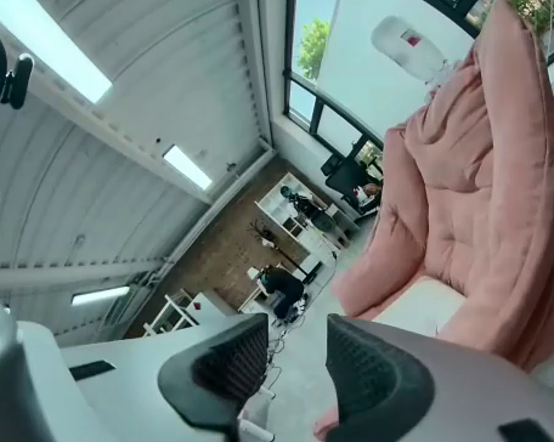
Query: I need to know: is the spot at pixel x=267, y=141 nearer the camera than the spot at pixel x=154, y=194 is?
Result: no
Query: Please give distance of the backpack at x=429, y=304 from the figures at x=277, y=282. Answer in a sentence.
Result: The distance is about 2.5 metres.
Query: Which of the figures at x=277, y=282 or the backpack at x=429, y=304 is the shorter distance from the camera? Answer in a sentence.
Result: The closer one is the backpack.
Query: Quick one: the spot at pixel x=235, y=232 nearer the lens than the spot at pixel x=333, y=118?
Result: no
